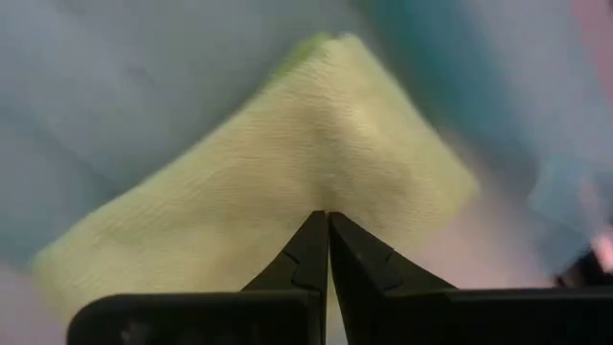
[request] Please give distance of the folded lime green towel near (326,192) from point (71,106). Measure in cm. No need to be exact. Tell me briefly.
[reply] I'd say 10cm.
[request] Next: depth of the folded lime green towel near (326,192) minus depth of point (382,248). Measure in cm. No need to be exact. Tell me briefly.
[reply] by 5cm
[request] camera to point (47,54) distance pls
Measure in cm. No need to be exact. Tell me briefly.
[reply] 11cm.
